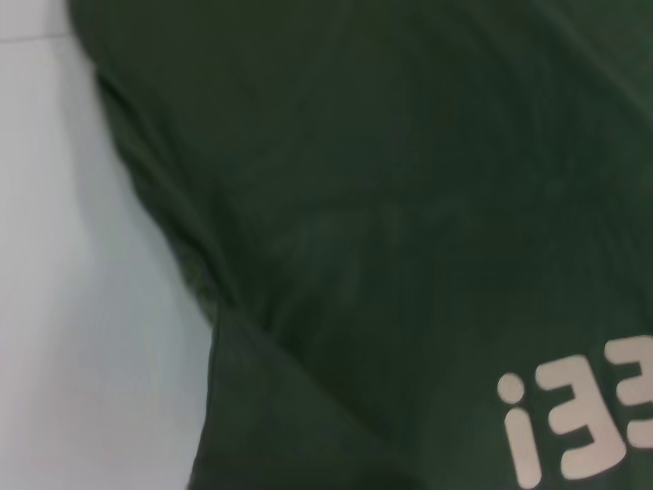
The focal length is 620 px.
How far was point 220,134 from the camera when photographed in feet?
1.02

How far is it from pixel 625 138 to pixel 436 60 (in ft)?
0.39

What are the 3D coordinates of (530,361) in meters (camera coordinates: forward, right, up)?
(0.306, 0.103, -0.055)

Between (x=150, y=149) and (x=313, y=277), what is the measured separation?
9.9 cm

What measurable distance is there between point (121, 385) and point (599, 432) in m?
0.22

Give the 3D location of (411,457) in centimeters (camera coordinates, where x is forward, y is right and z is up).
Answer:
(27.9, 4.1, -9.3)

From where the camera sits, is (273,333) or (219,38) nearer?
(273,333)

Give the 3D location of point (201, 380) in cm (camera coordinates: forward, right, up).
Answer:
(27.5, -5.2, -5.8)

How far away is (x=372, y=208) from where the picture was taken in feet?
1.03

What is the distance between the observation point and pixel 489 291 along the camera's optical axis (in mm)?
313

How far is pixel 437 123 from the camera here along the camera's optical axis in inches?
13.34

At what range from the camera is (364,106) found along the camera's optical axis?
33.4cm

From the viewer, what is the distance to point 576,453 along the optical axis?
0.30 m

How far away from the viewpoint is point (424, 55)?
35.2 centimetres

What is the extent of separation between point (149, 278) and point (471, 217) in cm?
16.4

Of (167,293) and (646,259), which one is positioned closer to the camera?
(167,293)

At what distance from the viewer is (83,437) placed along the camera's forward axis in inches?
10.15

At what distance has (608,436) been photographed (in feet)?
0.99

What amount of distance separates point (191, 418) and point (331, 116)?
16.6 centimetres

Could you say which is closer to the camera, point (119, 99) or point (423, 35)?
point (119, 99)

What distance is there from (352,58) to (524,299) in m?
0.16
